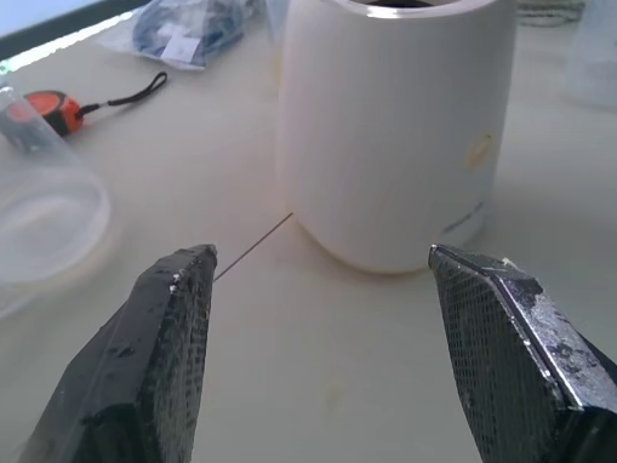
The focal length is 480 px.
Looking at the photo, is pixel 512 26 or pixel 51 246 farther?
pixel 51 246

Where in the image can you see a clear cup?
(6, 190)

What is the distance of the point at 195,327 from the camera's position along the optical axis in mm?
80

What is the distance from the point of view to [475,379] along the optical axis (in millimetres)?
82

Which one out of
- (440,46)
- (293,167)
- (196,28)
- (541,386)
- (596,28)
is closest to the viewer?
(541,386)

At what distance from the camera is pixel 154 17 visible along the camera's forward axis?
0.527 metres

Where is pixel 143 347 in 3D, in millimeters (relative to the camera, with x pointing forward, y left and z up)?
(62, 22, -15)

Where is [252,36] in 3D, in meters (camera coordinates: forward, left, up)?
(0.526, 0.063, 0.219)

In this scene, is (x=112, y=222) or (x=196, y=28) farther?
(x=196, y=28)

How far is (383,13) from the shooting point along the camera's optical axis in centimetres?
21.5

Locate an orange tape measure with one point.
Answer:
[45, 112]

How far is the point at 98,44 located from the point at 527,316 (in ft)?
1.886

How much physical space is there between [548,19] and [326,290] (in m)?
0.433

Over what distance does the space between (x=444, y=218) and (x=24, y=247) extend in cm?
26.7

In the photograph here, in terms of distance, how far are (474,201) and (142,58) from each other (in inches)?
15.58

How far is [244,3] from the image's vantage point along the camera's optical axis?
0.530m

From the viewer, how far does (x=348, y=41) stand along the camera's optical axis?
22.2 centimetres

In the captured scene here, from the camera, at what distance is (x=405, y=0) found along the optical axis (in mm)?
268

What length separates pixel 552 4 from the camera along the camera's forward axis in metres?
0.517
